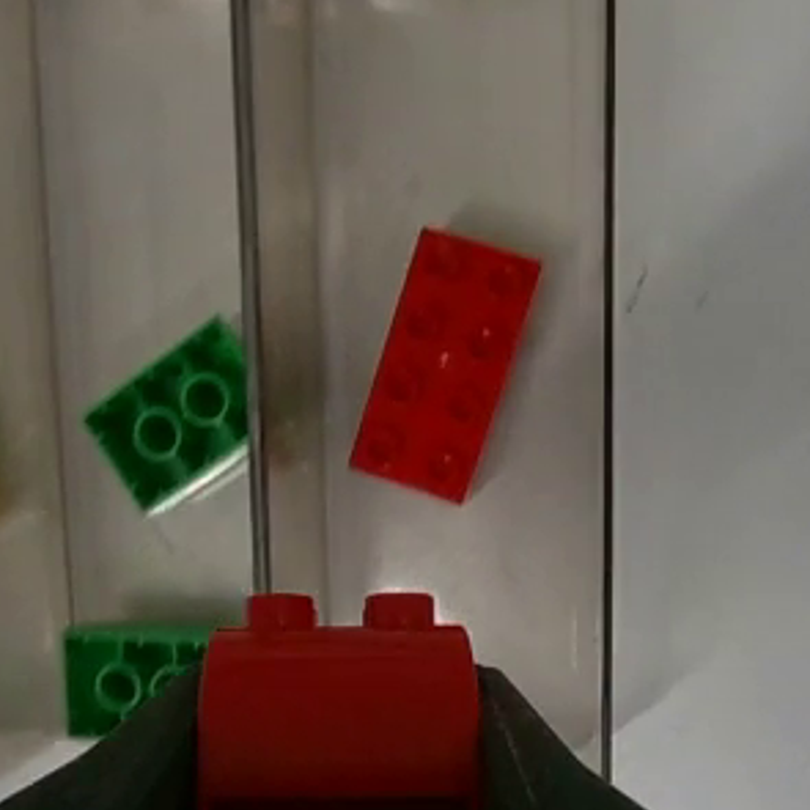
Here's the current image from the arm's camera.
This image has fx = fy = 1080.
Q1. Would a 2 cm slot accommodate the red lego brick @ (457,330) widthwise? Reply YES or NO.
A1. NO

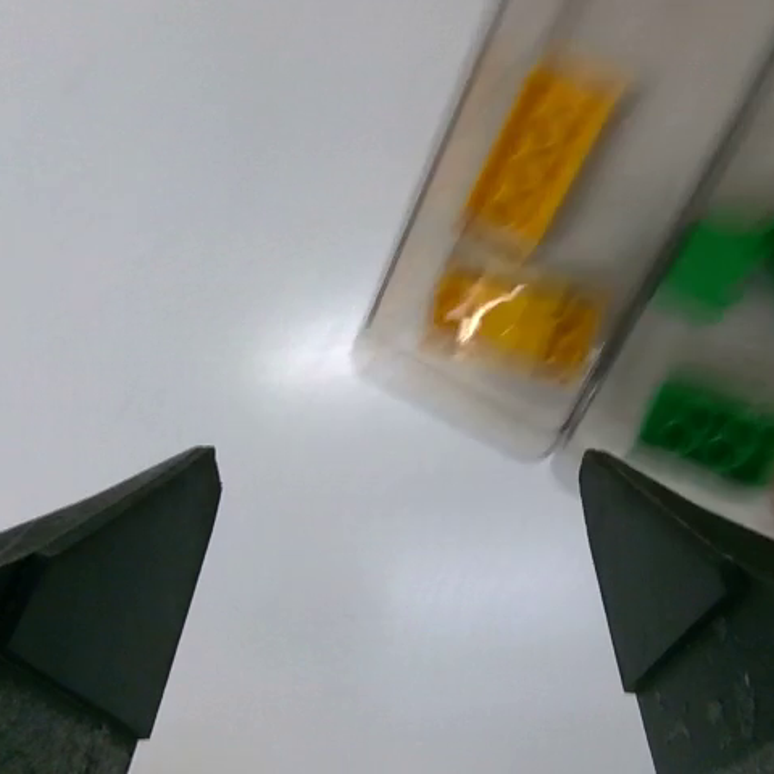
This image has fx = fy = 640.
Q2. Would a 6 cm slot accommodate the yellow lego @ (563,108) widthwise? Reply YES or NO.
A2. YES

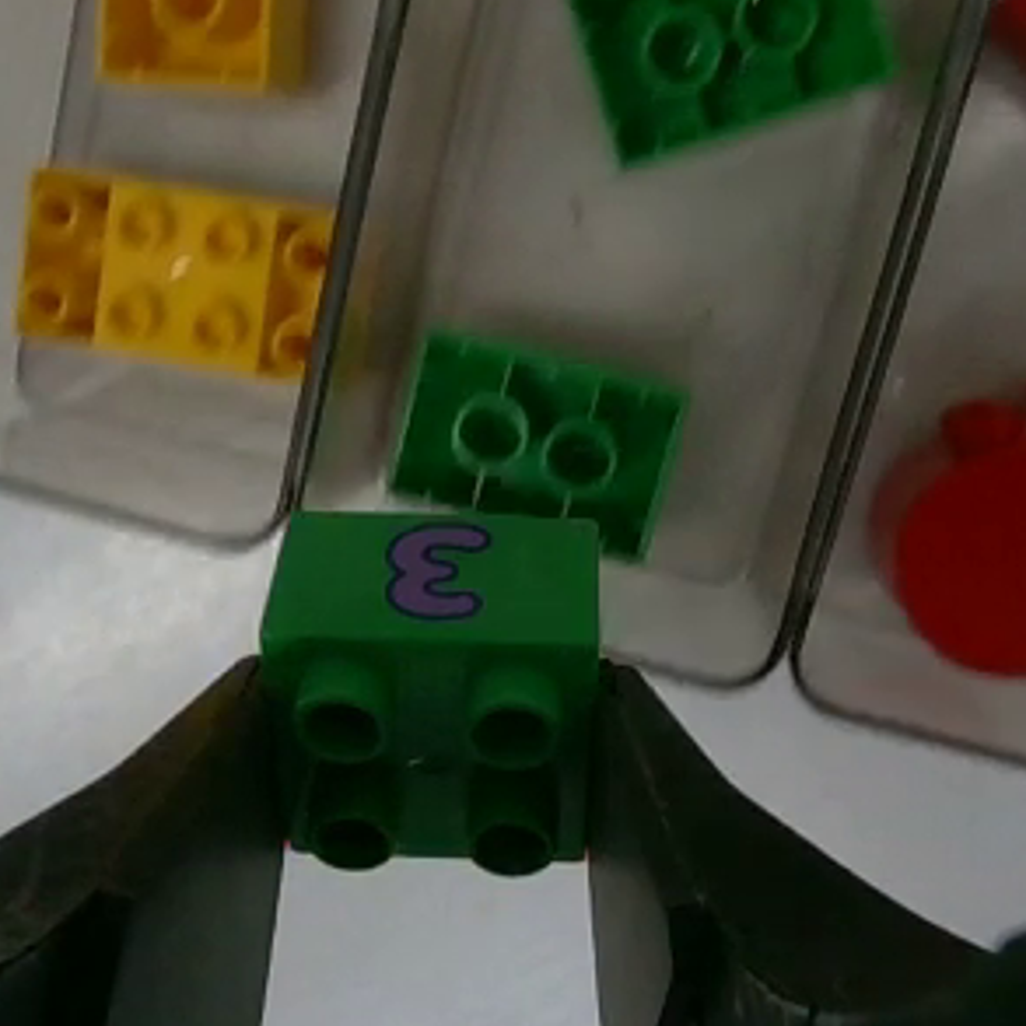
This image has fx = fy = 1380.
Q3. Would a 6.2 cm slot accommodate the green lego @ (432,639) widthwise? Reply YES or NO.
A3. YES

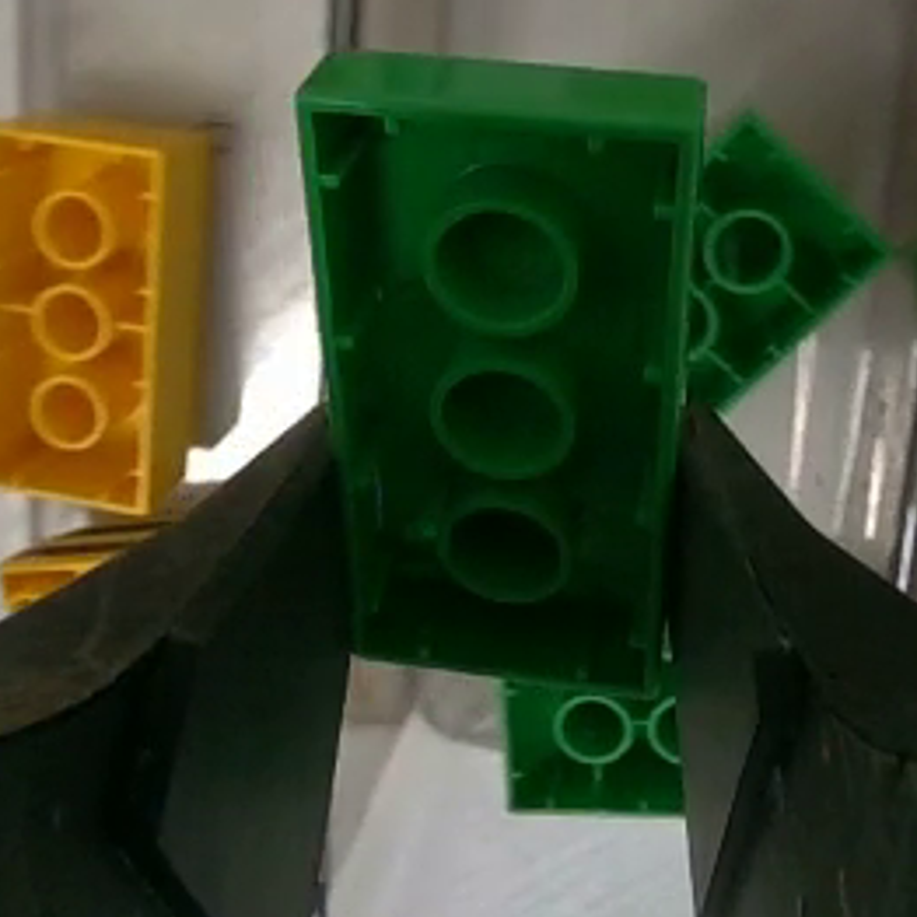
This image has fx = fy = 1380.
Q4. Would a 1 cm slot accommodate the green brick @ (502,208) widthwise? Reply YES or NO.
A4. NO

